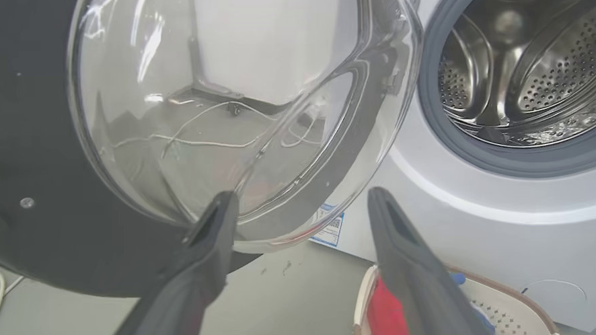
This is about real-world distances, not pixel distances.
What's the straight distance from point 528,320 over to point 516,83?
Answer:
22.1 inches
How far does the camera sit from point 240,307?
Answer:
25.6 inches
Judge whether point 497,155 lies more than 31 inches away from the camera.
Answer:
no
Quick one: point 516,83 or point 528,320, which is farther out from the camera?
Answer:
point 516,83
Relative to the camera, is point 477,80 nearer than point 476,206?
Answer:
no
